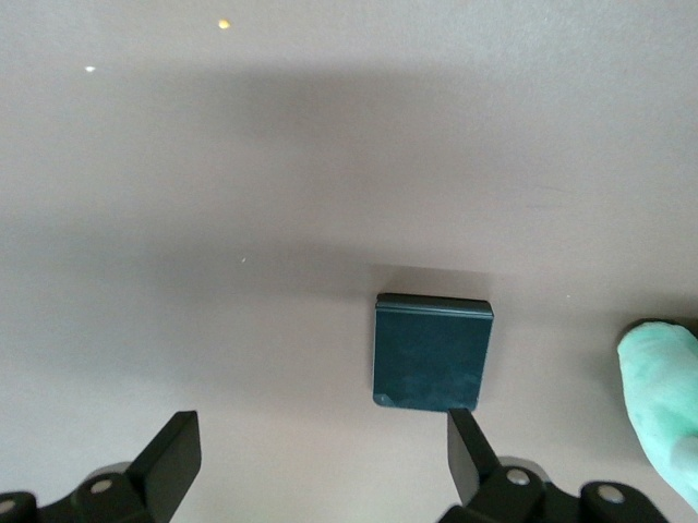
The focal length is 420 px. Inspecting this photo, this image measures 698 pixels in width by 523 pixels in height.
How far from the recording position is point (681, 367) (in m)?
0.216

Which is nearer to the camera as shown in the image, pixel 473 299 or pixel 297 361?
pixel 473 299

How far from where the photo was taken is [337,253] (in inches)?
10.32

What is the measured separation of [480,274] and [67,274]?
285mm

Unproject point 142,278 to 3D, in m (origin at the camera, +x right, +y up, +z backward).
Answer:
(-0.145, -0.011, -0.292)

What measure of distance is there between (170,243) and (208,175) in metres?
0.057

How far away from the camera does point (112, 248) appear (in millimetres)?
284

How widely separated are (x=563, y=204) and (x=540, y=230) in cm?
1.8

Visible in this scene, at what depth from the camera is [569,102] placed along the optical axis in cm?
20.6

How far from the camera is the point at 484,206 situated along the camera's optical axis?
0.236 meters

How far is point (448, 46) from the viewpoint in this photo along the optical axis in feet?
0.667

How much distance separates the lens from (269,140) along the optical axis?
237 mm

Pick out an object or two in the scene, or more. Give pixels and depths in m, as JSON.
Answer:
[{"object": "green plush toy", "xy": [664, 398], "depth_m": 0.211}]

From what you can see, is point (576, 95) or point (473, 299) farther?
point (473, 299)

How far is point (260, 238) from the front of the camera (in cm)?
26.5

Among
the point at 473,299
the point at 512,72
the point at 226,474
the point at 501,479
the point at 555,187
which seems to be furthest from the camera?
the point at 226,474

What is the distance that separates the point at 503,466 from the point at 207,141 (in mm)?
219

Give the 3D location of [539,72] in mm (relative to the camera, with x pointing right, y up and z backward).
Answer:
(91, 92, -202)
